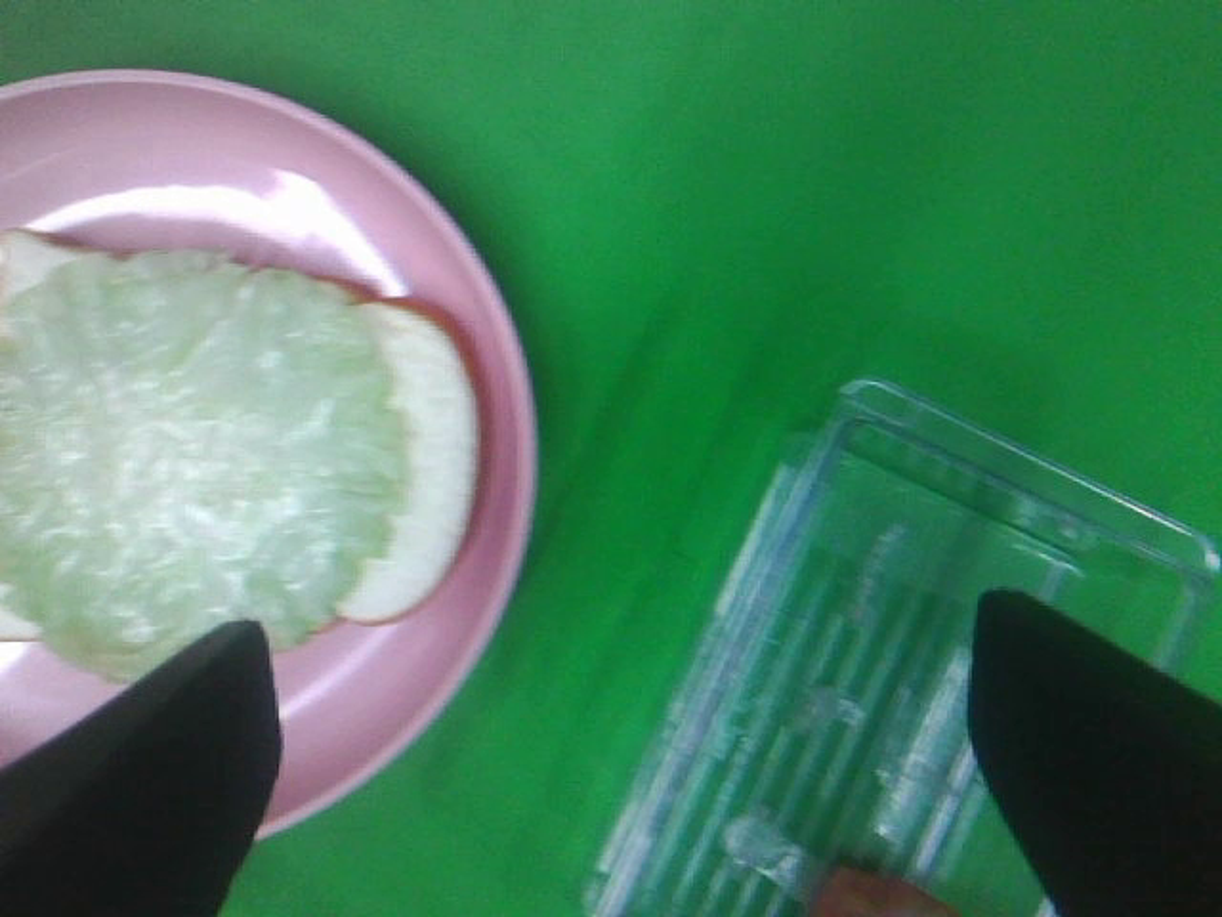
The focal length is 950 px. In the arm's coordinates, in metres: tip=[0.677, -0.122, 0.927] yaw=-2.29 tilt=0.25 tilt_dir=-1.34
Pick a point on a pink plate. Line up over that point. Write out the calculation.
Pink plate: pixel (117, 157)
Going straight down, the gripper lands at: (517, 438)
Gap right in the picture: about -0.109 m
Gap up in the picture: about 0.079 m
Picture right, in the arm's axes = (cos(yaw), sin(yaw)) = (cos(-2.29), sin(-2.29)) = (-0.659, -0.752)
Picture up, in the arm's axes = (-sin(yaw), cos(yaw)) = (0.752, -0.659)
Move = gap right * picture right + gap up * picture up = -0.109 * (-0.659, -0.752) + 0.079 * (0.752, -0.659) = (0.131, 0.030) m
Target = tip + move = (0.677, -0.122) + (0.131, 0.030) = (0.808, -0.092) m
Distance to move = sqrt(0.131^2 + 0.030^2) = 0.134 m
Already lined up (within 0.02 m)? 0.134 >= 0.02, so no
